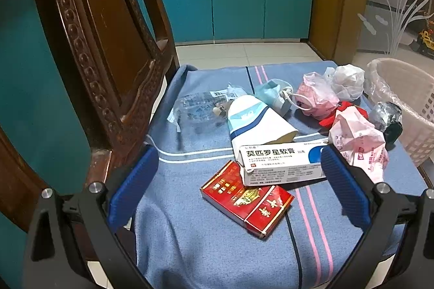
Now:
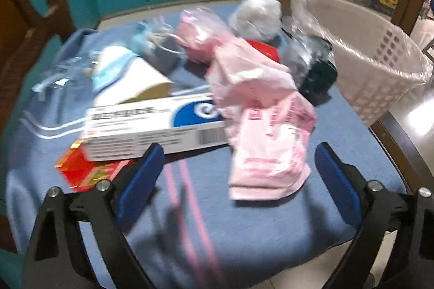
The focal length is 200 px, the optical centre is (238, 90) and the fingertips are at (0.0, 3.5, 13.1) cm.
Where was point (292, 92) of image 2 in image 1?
[383, 143]
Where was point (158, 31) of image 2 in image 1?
[285, 89]
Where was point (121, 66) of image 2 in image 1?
[257, 113]
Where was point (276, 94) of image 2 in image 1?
[374, 145]
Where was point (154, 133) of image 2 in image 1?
[300, 167]
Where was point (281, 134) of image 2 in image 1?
[375, 169]
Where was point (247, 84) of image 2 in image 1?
[360, 138]
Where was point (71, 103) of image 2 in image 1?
[191, 134]
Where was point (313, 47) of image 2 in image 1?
[390, 112]
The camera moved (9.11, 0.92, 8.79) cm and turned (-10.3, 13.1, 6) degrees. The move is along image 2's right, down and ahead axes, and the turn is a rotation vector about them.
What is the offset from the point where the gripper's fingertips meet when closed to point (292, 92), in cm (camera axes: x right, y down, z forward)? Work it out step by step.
In image 1: (383, 143)
Lens distortion: too large to triangulate
Depth ≈ 14.7 cm
Right of the camera = (x − centre x) × depth / focal length = (292 − 238) × 14.7 / 200 = 4.0 cm
Down from the camera = (y − centre y) × depth / focal length = (92 − 90) × 14.7 / 200 = 0.1 cm
From the fingertips = (right, down, depth) − fingertips = (4.0, 0.1, 14.7) − (0.0, 3.5, 13.1) = (4.0, -3.4, 1.6) cm
Would the fingertips close on that exact spot? no
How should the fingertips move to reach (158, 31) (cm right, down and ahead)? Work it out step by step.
In image 1: (285, 89)
Lens distortion: too large to triangulate
Depth ≈ 21.1 cm
Right of the camera ≈ -9.3 cm
Down from the camera ≈ -6.9 cm
From the fingertips = (right, down, depth) − fingertips = (-9.3, -6.9, 21.1) − (0.0, 3.5, 13.1) = (-9.3, -10.4, 8.0) cm
Would the fingertips close on that exact spot? no
